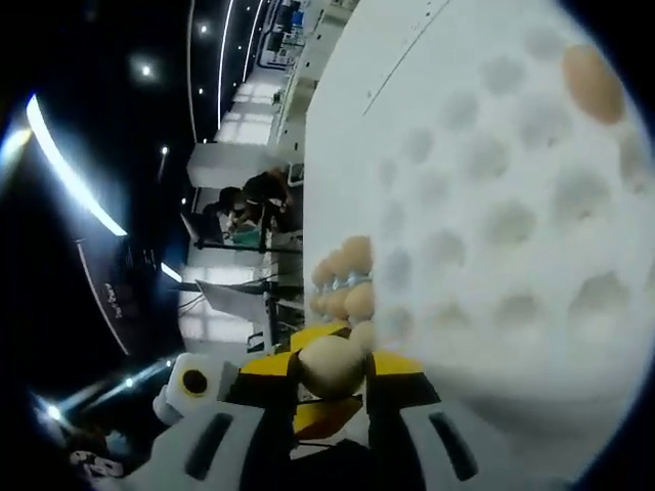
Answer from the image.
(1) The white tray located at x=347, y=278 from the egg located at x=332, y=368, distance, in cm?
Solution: Approx. 18.3 centimeters
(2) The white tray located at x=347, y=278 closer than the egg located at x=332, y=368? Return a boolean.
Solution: False
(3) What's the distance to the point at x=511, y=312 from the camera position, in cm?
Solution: Approx. 8.6 centimeters
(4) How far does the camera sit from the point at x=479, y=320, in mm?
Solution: Approx. 106 millimeters
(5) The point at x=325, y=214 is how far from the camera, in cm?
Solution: Approx. 51.0 centimeters
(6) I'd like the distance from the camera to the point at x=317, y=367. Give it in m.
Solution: Approx. 0.103 meters
